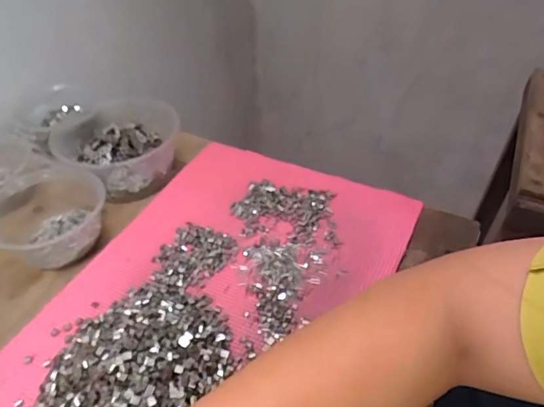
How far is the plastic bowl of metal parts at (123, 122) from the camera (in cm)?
57.4
